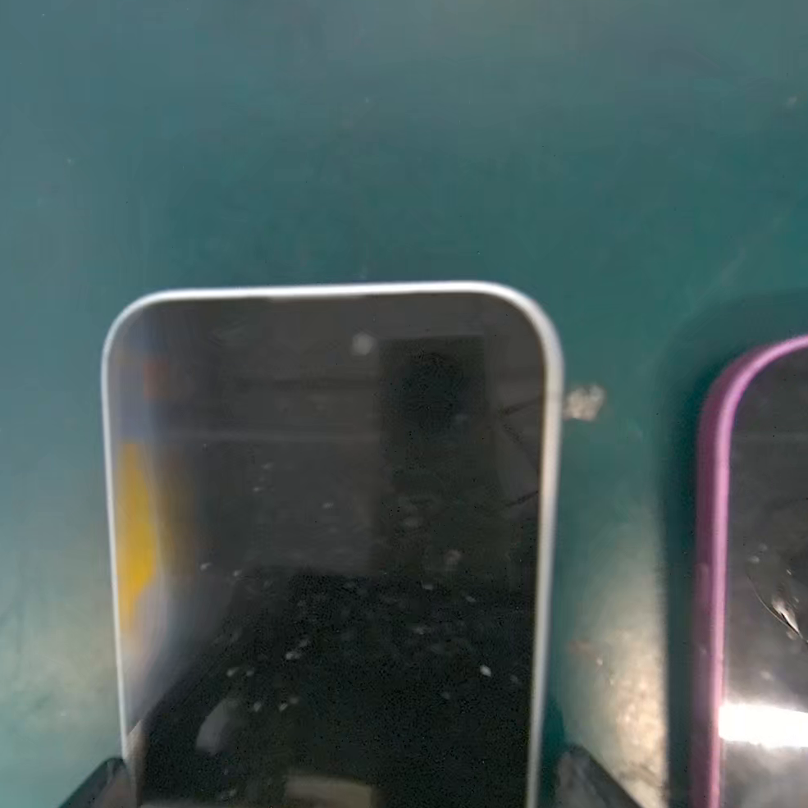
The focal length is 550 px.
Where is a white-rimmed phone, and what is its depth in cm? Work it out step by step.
Location: (332, 516)
Edges: (113, 593), (550, 593)
Apparent span = 550 - 113 = 437 px
Actual span ≈ 7.3 cm
Depth = focal length × actual span / apparent span = 550 × 7.3 / 437 = 9.2 cm
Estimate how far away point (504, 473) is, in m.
0.083
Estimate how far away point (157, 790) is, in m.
0.098
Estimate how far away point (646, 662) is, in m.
0.083
